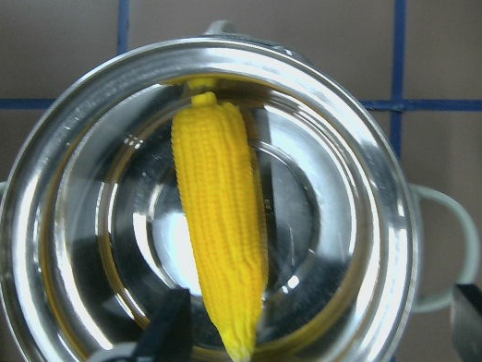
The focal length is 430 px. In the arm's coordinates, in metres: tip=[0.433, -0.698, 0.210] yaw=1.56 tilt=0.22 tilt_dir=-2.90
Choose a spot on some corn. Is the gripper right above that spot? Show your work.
Corn: pixel (216, 176)
Spot straight below the gripper: (318, 243)
Offset right in the picture ≈ -0.064 m
Offset up in the picture ≈ 0.049 m
Picture right, in the arm's axes = (cos(yaw), sin(yaw)) = (cos(1.56), sin(1.56)) = (0.011, 1.000)
Picture up, in the arm's axes = (-sin(yaw), cos(yaw)) = (-1.000, 0.011)
Move = offset right · picture right + offset up · picture up = -0.064 · (0.011, 1.000) + 0.049 · (-1.000, 0.011) = (-0.050, -0.063) m
Goal = tip + move = (0.433, -0.698) + (-0.050, -0.063) = (0.383, -0.761) m
Distance to move = √((-0.050)² + (-0.063)²) = 0.080 m
Lined up (within 0.02 m)? 0.080 ≥ 0.02, so no
